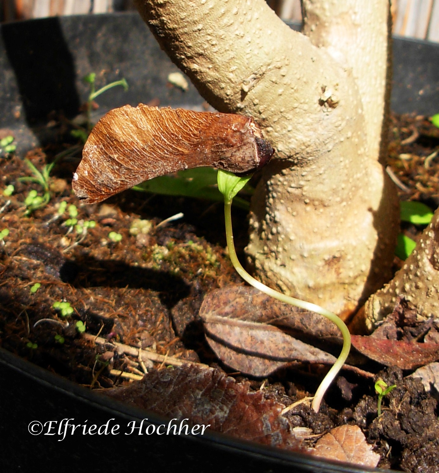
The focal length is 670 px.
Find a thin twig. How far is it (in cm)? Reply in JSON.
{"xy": [143, 353], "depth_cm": 12.9}
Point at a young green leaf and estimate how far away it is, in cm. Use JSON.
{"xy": [231, 184], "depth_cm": 11.0}
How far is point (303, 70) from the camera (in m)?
0.113
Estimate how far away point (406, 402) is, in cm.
11.4
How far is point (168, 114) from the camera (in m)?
0.105
